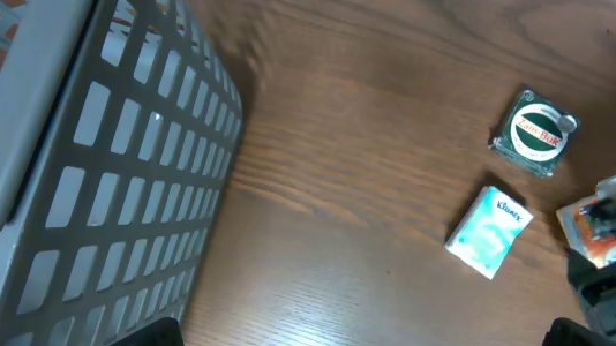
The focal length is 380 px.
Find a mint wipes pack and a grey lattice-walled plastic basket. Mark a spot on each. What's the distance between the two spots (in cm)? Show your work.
Mint wipes pack: pixel (494, 223), depth ≈ 34.7 cm
Grey lattice-walled plastic basket: pixel (115, 107), depth ≈ 16.9 cm
Gap in the image plane ≈ 24.3 cm
Depth gap = 34.7 - 16.9 = 17.8 cm
Distance = sqrt(gap in the image plane^2 + depth gap^2) = sqrt(24.3^2 + 17.8^2) = 30.1 cm
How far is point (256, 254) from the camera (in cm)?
38.3
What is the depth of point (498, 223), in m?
0.35
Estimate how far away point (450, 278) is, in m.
0.38
